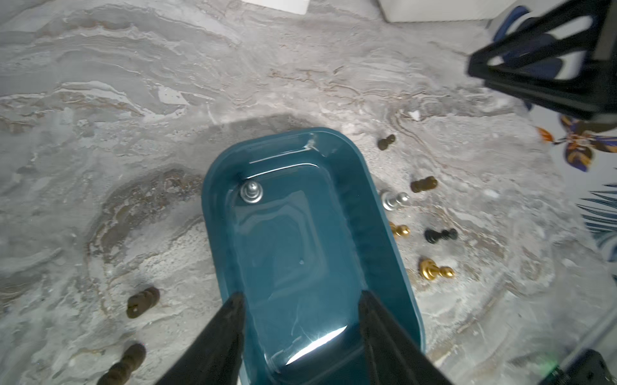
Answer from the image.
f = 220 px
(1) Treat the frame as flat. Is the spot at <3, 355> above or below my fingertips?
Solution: Below
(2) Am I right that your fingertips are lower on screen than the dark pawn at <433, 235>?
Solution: Yes
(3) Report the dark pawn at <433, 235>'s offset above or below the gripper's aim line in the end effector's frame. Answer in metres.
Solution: Down 0.105 metres
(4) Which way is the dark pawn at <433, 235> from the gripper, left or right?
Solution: Right
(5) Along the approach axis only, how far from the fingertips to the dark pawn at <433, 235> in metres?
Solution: Approx. 0.167 metres
